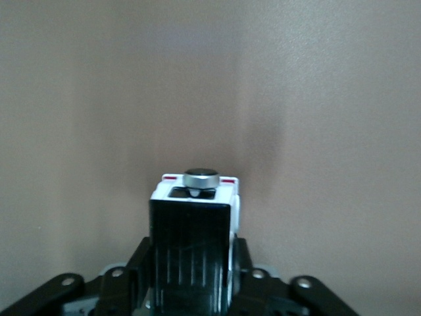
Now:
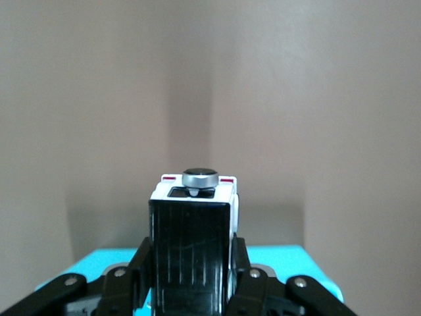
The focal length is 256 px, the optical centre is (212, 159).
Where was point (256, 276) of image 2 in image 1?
on the gripper
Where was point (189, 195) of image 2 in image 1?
moved
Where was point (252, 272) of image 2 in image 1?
on the gripper
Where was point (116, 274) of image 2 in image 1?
on the gripper
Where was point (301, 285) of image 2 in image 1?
on the gripper
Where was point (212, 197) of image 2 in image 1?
moved
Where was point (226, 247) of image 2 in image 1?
on the gripper
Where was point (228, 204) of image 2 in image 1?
moved
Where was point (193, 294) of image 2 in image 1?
moved
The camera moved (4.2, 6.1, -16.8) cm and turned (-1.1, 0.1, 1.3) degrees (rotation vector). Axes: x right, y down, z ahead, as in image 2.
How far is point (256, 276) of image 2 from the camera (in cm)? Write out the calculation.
In image 1: it moves with the camera, so can't triangulate
Depth by eye ≈ 11.3 cm
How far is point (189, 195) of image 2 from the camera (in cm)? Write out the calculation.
In image 1: it moved, so can't triangulate
Depth by eye ≈ 12.9 cm
